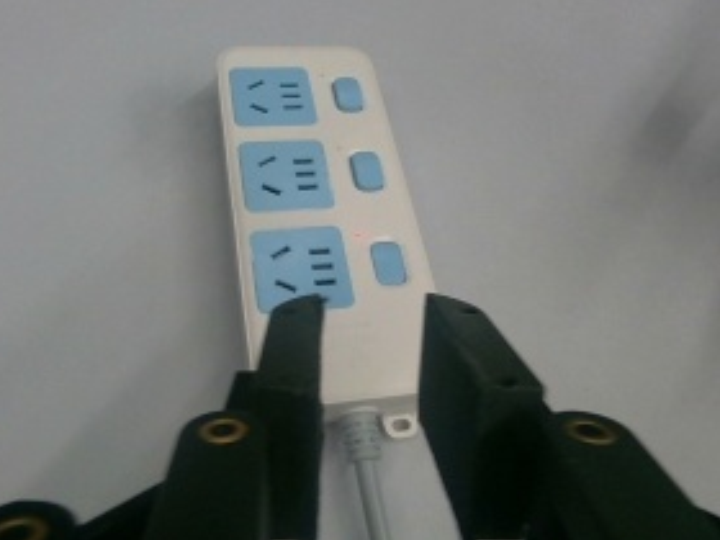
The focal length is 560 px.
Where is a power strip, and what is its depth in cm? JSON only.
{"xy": [327, 232], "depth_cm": 20.9}
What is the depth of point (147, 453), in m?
0.195
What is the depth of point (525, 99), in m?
0.298
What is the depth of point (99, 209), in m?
0.235
